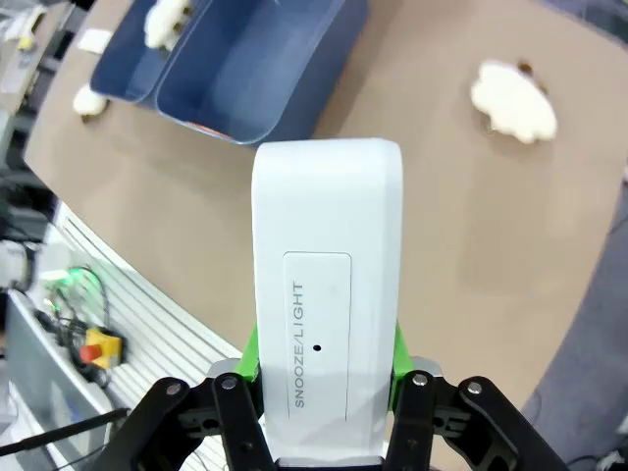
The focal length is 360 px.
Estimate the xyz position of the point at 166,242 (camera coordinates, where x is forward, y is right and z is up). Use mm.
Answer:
(500, -221, 0)

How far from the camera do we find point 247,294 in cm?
44.6

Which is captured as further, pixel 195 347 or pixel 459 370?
pixel 195 347

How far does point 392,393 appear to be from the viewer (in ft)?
0.372

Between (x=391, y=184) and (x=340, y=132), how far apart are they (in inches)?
13.30

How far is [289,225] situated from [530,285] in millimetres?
335

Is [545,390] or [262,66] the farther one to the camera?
[545,390]

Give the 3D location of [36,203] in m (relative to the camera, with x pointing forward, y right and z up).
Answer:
(1.736, -1.741, 0.244)

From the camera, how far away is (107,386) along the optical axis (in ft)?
2.432

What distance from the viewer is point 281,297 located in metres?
0.108

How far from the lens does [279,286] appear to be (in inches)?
4.21

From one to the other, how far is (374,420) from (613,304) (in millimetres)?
1384

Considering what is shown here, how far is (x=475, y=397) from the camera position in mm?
93

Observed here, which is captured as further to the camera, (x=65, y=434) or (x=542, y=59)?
(x=65, y=434)

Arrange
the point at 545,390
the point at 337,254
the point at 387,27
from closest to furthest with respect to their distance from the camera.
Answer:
the point at 337,254, the point at 387,27, the point at 545,390

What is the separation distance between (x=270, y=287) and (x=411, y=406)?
55mm

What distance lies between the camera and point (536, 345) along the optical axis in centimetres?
32.5

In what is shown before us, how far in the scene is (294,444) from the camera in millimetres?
118

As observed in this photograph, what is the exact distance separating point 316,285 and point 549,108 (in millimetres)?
353

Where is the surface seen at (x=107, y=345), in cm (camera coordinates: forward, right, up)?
(67.2, -45.8, -22.8)

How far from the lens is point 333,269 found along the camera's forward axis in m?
0.105

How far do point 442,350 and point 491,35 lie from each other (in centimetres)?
38.9

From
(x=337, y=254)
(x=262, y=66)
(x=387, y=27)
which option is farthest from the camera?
(x=262, y=66)
